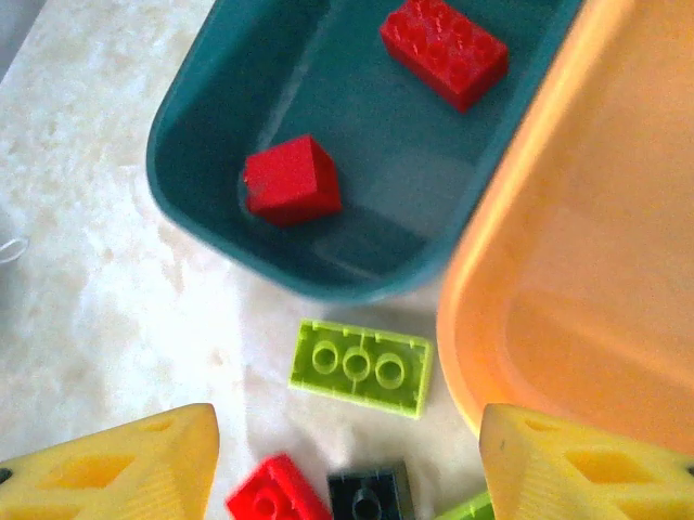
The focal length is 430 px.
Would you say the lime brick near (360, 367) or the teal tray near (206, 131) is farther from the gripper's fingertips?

the teal tray

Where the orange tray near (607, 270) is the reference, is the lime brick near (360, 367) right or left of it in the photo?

left

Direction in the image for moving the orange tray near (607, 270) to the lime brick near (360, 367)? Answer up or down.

down

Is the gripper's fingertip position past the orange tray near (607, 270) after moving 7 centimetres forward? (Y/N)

N

